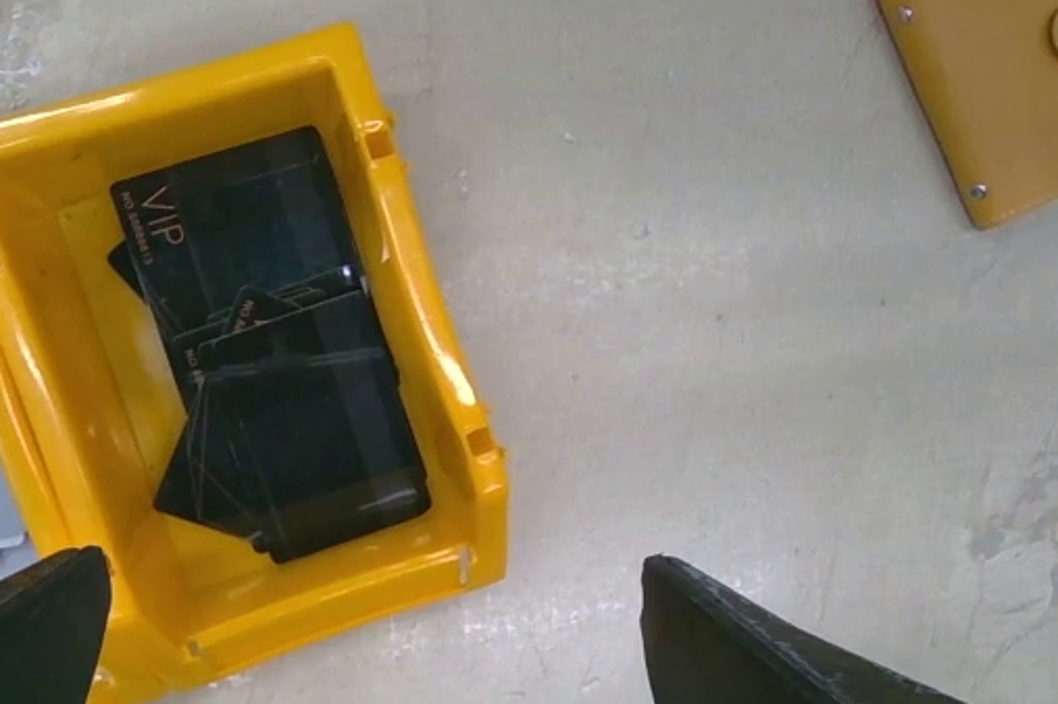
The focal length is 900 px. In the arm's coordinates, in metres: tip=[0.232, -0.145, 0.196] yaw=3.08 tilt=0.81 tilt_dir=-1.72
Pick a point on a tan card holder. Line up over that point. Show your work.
Tan card holder: pixel (1009, 17)
Spot straight below the gripper: (342, 476)
Offset right in the picture ~ 0.245 m
Offset up in the picture ~ 0.170 m
Picture right, in the arm's axes = (cos(yaw), sin(yaw)) = (cos(3.08), sin(3.08)) = (-0.998, 0.062)
Picture up, in the arm's axes = (-sin(yaw), cos(yaw)) = (-0.062, -0.998)
Move = offset right * picture right + offset up * picture up = 0.245 * (-0.998, 0.062) + 0.170 * (-0.062, -0.998) = (-0.255, -0.154) m
Target = tip + move = (0.232, -0.145) + (-0.255, -0.154) = (-0.023, -0.299) m
Distance to move = sqrt((-0.255)**2 + (-0.154)**2) = 0.298 m
Lined up before moving (within 0.02 m)? 0.298 >= 0.02, so no
